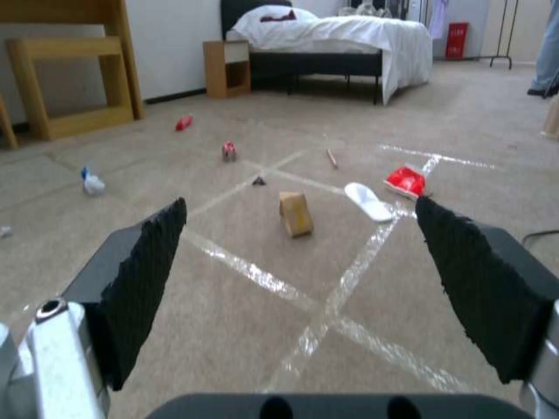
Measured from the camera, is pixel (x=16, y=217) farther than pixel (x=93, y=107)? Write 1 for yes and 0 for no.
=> 0
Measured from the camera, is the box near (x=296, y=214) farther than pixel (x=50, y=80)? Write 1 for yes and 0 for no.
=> 0
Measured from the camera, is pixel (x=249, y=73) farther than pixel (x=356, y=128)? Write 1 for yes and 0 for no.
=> 1
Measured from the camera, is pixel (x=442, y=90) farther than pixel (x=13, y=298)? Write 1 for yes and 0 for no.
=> 1
